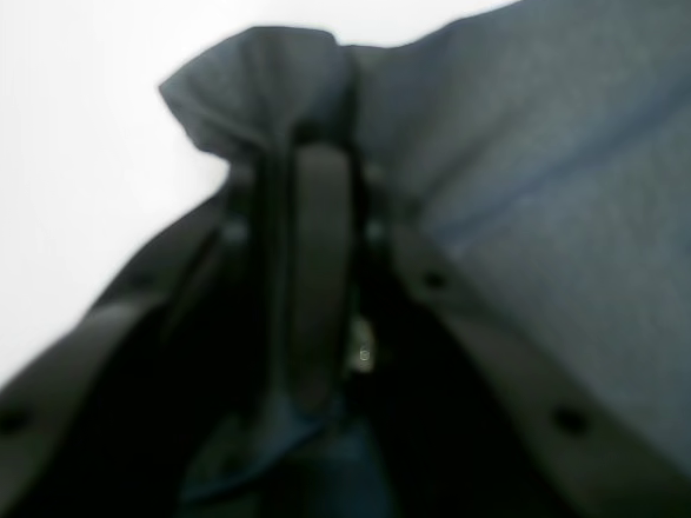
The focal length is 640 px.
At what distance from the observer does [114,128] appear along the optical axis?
13.9cm

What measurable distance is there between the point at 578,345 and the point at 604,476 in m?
0.07

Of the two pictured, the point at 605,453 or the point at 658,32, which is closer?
the point at 605,453

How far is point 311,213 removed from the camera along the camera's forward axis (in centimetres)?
10.1

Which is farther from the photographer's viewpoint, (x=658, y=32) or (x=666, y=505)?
(x=658, y=32)

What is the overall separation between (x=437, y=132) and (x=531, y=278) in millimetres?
34

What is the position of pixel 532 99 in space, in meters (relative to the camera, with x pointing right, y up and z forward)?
(0.036, 0.031, 0.125)

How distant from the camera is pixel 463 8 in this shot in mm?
126

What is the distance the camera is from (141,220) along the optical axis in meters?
0.14

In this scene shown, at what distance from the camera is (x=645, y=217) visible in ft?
0.42

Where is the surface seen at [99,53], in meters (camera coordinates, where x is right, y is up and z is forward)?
(-0.055, 0.046, 0.137)

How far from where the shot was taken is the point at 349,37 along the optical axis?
0.13 meters

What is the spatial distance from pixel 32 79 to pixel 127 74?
2.4cm

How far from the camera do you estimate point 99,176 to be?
14.1cm

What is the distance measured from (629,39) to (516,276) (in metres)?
0.05

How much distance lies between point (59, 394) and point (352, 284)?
0.05 meters

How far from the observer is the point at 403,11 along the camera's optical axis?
12.7 cm

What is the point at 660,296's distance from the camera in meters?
0.13

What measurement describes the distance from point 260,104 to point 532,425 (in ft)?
0.26

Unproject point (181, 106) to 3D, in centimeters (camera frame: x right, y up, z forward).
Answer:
(-3.3, 3.1, 12.6)
